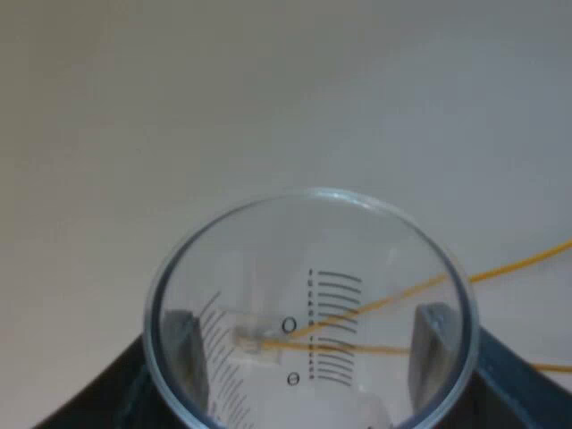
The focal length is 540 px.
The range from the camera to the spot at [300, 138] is 23.9 inches.
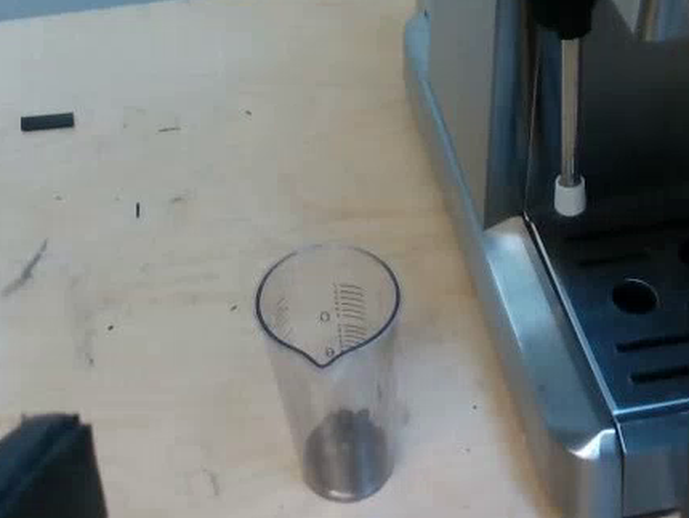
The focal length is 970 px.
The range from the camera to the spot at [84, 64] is 25.0 inches.
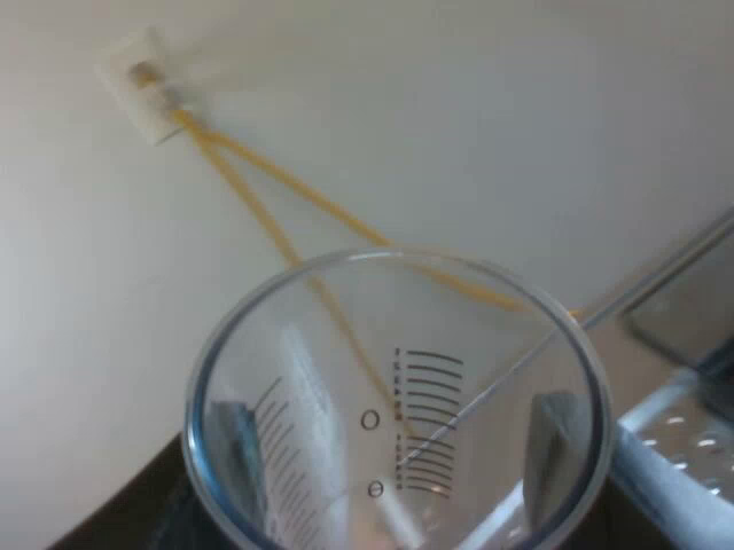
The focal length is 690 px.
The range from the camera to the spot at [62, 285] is 34.4 inches.
